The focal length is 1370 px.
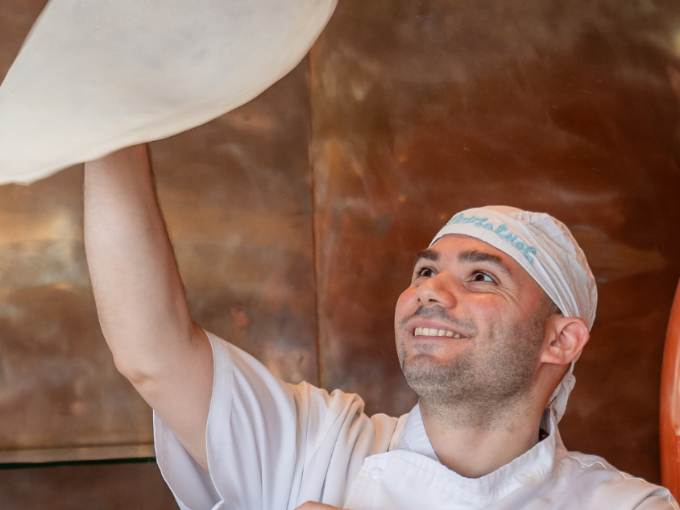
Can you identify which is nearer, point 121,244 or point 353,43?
point 121,244

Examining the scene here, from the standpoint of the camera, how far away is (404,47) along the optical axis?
10.1 feet

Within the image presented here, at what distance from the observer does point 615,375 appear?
10.4 feet

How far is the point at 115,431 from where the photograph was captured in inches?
114

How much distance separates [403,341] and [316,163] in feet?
4.76

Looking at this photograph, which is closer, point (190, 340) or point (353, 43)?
point (190, 340)

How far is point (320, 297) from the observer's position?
3.02 metres

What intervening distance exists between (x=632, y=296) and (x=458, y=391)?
164cm

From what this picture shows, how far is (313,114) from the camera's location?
3.05 metres

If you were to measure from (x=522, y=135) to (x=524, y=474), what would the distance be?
5.25ft

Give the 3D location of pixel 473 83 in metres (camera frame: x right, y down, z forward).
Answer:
(0.30, -0.38, 3.11)

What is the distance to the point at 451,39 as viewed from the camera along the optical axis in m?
3.11

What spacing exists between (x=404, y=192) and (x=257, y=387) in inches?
59.1

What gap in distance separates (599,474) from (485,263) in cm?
29

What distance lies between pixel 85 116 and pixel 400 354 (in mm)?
581

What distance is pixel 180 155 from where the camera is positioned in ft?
9.75

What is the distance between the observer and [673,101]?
3218mm

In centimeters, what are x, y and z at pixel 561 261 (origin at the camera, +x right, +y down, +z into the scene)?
(27, 1, 171)

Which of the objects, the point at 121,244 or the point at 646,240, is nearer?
the point at 121,244

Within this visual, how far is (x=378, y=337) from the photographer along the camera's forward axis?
9.95 feet

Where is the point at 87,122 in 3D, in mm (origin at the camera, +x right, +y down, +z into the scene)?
(-215, -112, 1179)
